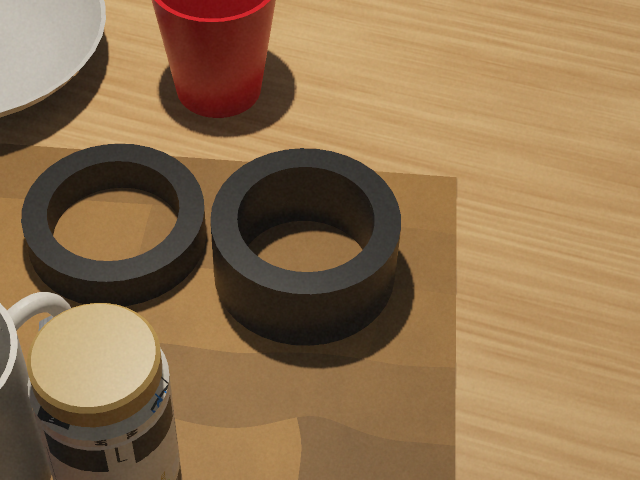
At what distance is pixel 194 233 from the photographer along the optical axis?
27.27 inches

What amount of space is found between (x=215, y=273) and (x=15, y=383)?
171 mm

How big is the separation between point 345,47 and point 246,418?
0.981 ft

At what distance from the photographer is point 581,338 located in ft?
2.244

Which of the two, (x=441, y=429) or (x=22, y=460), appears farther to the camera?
(x=441, y=429)

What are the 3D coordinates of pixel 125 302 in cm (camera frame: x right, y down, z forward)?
(-11.0, 3.5, 68.6)

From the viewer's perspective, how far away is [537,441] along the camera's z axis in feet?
2.104

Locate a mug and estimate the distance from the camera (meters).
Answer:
(13, 393), 0.540 meters

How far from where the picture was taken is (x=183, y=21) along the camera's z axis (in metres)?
0.712

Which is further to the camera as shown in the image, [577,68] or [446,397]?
[577,68]

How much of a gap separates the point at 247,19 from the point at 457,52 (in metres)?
0.180

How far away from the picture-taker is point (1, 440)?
54.7 cm

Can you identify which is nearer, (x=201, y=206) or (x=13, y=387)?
(x=13, y=387)

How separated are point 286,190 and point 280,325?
8.8 centimetres

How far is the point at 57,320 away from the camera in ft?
1.738

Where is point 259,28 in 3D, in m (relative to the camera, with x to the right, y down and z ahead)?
(-0.036, -0.127, 0.731)

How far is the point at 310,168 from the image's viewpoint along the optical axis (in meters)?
0.696

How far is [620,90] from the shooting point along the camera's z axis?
0.812 metres
